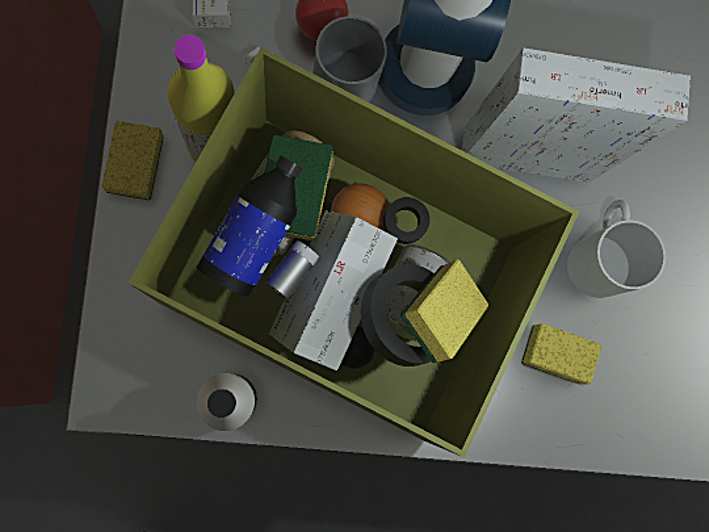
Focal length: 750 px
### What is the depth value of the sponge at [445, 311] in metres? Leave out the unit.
0.814

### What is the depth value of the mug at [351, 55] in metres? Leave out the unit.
1.080

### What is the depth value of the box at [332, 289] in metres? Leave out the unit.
0.843

